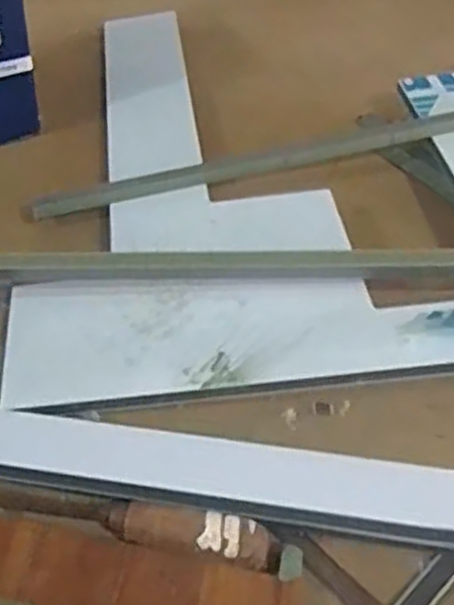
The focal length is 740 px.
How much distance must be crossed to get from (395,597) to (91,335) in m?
0.323

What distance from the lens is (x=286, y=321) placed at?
679mm

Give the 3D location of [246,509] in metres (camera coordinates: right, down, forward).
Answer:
(0.013, 0.155, 0.577)

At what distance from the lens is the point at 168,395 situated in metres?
0.645

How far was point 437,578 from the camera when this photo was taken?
22.73 inches

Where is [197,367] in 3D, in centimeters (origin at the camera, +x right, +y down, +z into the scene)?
(-2.7, 5.6, 65.1)

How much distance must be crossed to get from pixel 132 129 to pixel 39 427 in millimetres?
415

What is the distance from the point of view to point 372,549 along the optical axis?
59.5 centimetres

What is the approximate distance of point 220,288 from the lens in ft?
2.288

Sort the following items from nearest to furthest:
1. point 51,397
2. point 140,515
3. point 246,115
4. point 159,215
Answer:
point 140,515
point 51,397
point 159,215
point 246,115

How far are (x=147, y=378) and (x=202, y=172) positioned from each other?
0.910 ft

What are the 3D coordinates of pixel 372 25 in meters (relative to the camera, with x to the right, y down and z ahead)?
(0.229, -0.438, 1.170)

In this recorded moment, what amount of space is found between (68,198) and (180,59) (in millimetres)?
343

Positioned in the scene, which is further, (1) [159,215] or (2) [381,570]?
(1) [159,215]

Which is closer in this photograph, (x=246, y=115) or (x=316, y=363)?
(x=316, y=363)

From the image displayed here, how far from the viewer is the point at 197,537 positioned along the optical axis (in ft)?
1.820

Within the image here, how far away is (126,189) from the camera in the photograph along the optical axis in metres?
0.801

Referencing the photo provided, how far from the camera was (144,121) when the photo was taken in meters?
0.909

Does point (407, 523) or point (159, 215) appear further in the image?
point (159, 215)

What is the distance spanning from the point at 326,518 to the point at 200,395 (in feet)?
0.469

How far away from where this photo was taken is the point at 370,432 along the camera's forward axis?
65.8cm

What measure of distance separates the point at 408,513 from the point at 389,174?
1.415 ft

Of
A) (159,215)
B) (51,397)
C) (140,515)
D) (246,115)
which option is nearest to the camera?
(140,515)
